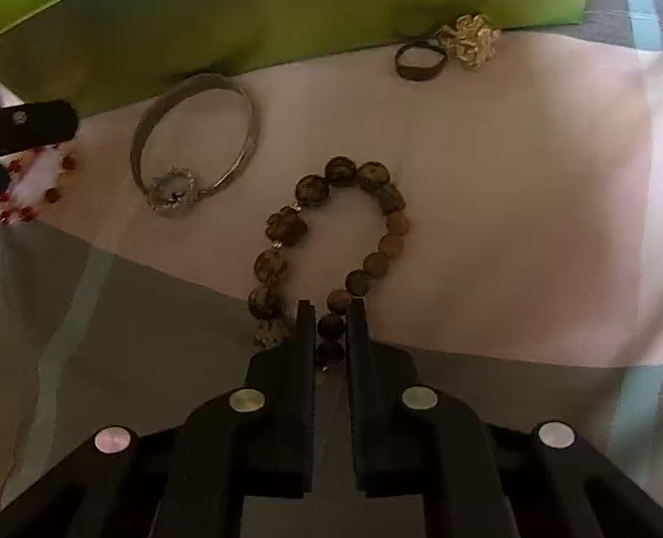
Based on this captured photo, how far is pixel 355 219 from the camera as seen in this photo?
149 millimetres

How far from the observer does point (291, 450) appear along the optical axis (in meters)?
0.074

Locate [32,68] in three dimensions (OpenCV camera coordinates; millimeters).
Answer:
(-139, -86, 154)

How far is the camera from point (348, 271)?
0.145 meters

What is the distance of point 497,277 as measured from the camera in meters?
0.133

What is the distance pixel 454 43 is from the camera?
14.9 centimetres

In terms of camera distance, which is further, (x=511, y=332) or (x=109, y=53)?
(x=109, y=53)

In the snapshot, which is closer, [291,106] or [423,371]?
[423,371]

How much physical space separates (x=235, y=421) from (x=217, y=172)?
0.381 feet

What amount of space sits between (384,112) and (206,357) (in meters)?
0.110

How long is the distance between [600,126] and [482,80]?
0.161 ft

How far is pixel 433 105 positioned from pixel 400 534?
0.486 feet

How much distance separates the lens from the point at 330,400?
13.6 cm

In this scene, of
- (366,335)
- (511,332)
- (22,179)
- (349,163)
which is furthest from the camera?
(22,179)

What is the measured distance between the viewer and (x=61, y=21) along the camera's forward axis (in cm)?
13.2

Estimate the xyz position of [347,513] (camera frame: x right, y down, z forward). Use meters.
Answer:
(0.005, 0.078, 0.125)

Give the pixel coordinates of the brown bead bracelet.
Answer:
(340, 223)

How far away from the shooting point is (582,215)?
0.426 feet
